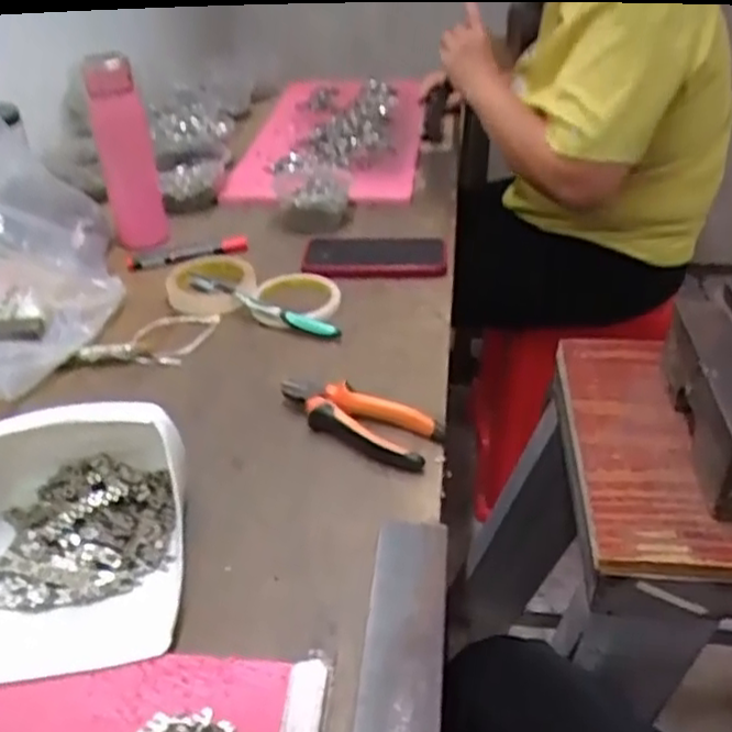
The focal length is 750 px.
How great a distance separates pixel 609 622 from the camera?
0.607m

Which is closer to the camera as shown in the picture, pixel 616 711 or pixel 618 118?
pixel 616 711

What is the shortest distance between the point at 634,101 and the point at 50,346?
2.661 ft

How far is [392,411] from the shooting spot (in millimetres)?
636

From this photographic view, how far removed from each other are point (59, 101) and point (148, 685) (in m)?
0.947

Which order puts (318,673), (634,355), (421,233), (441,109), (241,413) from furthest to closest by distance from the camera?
(441,109) > (421,233) > (634,355) > (241,413) > (318,673)

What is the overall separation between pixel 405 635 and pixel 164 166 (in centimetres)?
79.8

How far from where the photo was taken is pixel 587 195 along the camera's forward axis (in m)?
1.082

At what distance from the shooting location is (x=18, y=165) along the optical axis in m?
0.858

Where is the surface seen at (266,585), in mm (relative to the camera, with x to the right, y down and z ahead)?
(-68, 151, 515)

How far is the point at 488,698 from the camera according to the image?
59.8 cm

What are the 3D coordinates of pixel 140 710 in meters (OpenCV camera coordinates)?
(-0.129, 0.197, 0.429)

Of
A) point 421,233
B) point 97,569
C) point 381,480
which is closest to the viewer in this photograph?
point 97,569

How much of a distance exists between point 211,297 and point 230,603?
14.80 inches

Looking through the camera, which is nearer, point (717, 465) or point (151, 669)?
point (151, 669)

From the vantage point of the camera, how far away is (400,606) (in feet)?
1.596

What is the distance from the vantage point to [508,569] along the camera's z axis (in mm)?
992

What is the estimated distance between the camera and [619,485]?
62.0cm

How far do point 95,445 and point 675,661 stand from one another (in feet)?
1.605

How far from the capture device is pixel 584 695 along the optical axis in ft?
1.962

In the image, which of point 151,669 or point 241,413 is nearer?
point 151,669

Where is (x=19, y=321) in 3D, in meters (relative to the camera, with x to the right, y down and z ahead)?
(-0.356, -0.046, 0.770)

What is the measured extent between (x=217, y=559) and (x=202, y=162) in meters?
0.689
